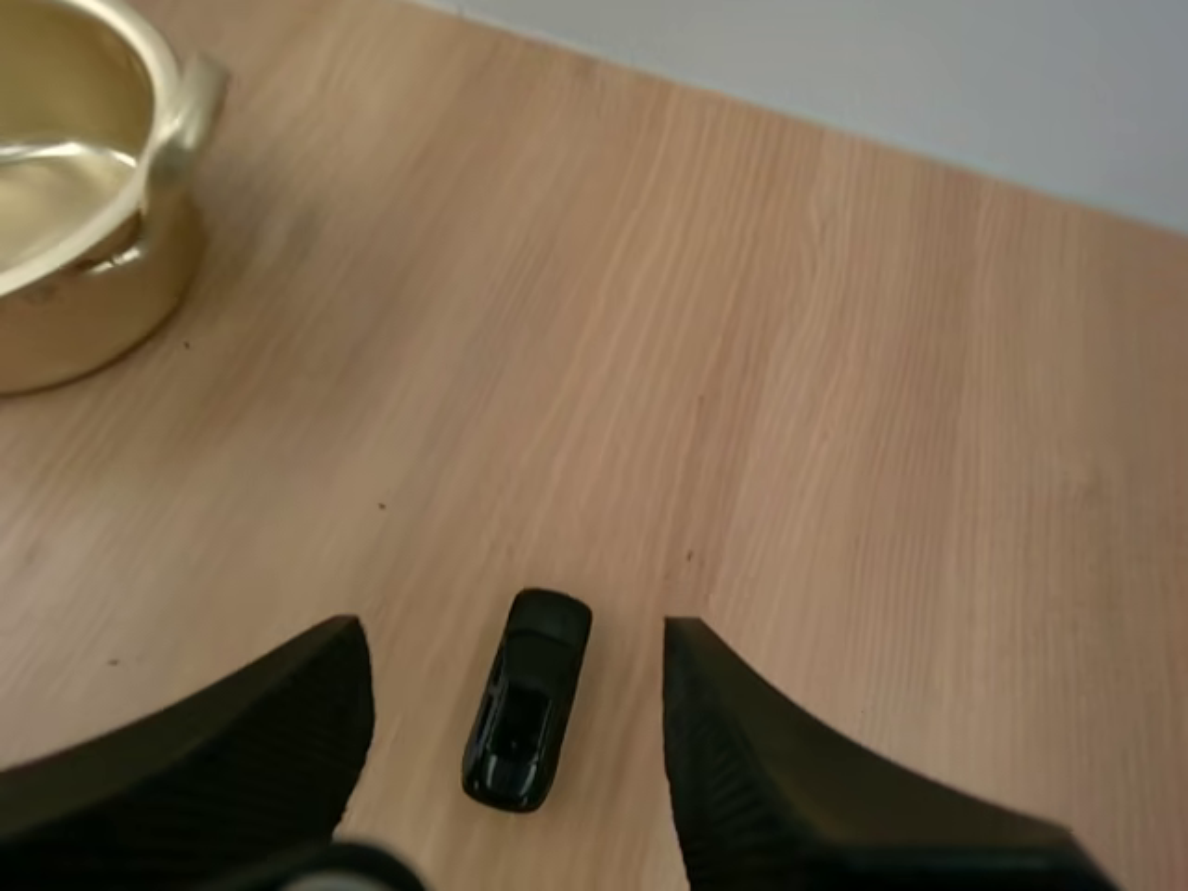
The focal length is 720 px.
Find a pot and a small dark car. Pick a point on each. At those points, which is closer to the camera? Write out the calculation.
Pot: pixel (104, 121), depth ≈ 29.4 cm
Small dark car: pixel (513, 747), depth ≈ 20.9 cm
Depths: 20.9 < 29.4
Answer: small dark car
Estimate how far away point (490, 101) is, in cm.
35.4
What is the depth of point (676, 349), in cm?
30.1
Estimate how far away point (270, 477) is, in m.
0.259
